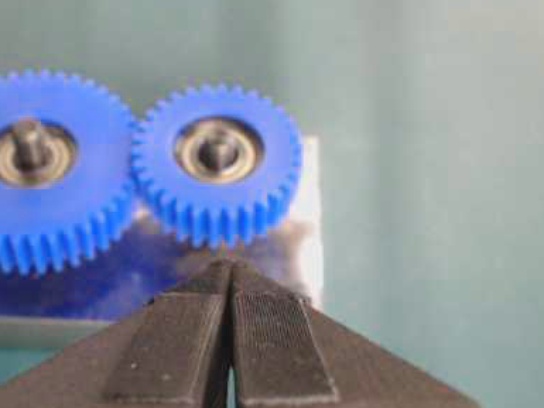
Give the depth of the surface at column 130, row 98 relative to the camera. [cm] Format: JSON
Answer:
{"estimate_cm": 43.3}
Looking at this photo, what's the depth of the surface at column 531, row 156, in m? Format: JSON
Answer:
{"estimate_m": 0.428}
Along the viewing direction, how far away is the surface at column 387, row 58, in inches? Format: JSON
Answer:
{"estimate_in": 18.1}
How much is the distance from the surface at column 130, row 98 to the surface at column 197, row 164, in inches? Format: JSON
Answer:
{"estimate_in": 4.7}
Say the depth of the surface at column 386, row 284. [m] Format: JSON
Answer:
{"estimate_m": 0.379}
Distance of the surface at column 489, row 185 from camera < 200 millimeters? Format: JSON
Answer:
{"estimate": false}
